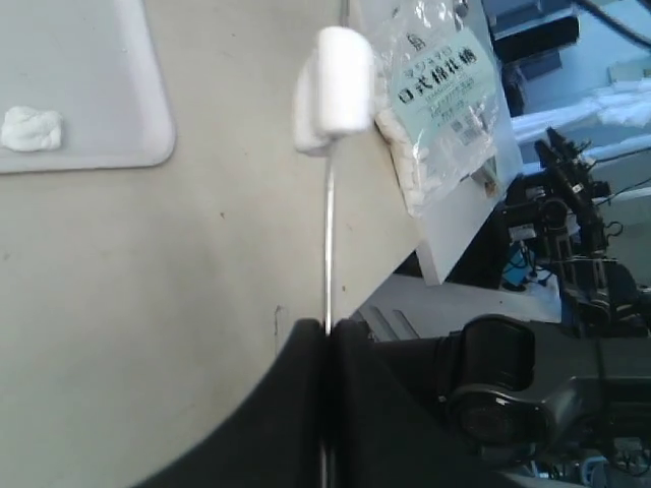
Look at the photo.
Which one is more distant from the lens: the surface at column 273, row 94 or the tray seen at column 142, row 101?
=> surface at column 273, row 94
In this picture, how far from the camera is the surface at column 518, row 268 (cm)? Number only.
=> 149
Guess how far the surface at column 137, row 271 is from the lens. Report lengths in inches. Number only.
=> 12
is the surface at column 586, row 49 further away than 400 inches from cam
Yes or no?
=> No
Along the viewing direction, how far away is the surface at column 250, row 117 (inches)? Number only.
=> 18
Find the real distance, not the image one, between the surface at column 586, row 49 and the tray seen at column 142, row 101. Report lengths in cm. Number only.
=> 531
